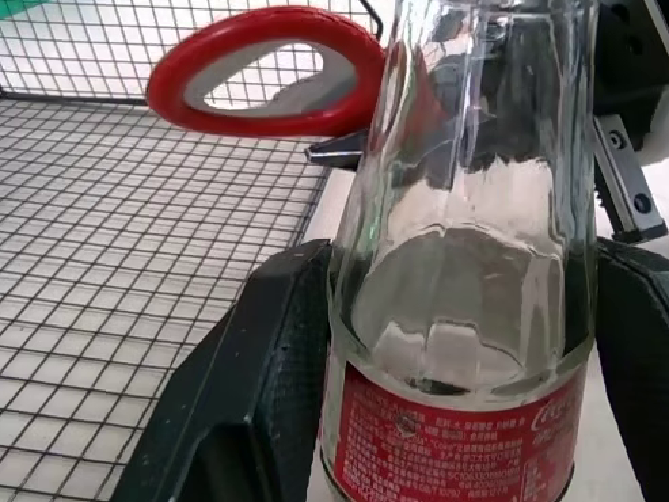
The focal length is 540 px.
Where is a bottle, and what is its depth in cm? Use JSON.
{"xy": [453, 383], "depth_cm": 8.1}
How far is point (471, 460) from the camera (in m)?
0.081
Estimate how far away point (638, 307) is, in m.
0.079
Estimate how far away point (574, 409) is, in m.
0.089
